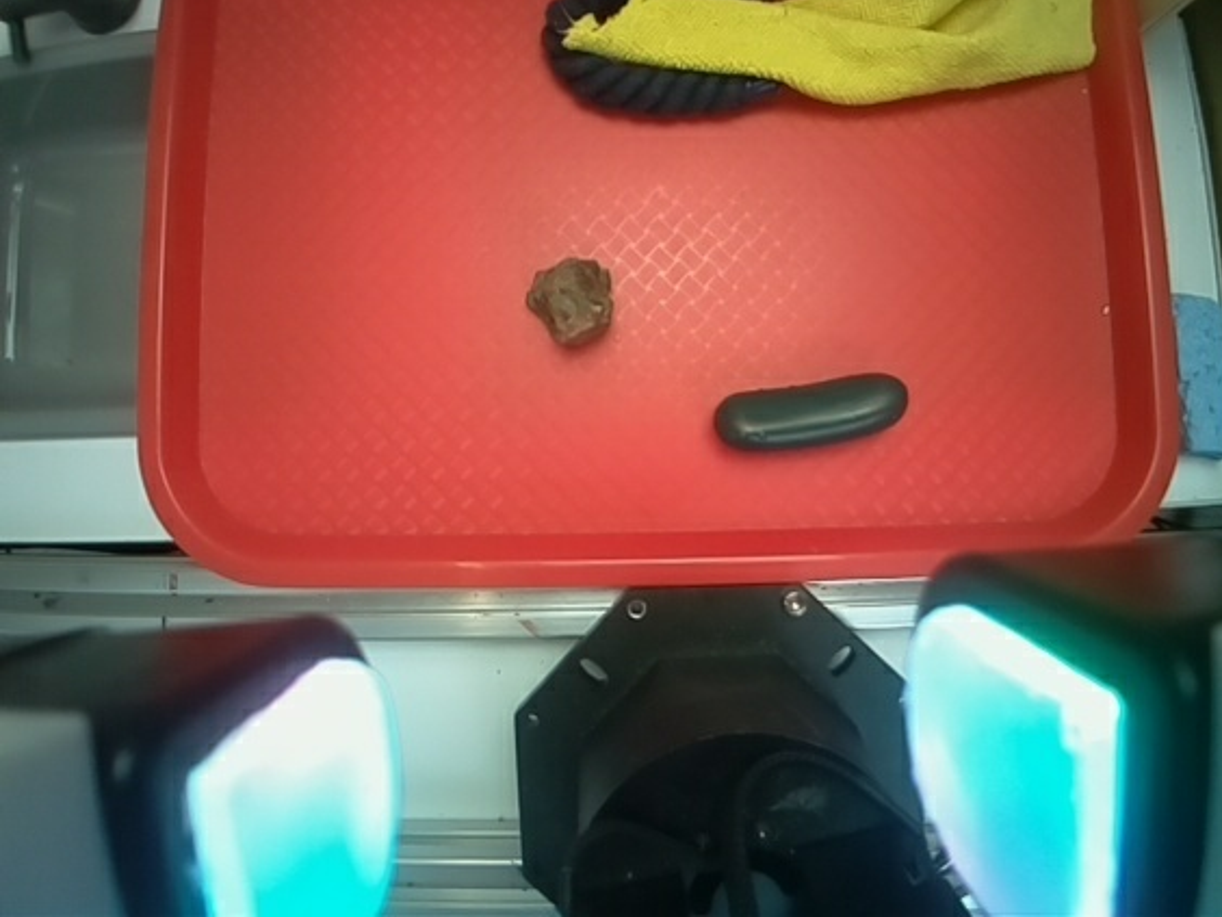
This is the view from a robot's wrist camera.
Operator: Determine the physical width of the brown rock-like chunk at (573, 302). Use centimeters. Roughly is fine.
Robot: 3
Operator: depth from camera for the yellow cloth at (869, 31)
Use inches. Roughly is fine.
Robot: 11
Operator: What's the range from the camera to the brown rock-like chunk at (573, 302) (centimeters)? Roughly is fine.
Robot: 27
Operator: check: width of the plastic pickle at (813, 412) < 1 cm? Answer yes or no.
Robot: No.
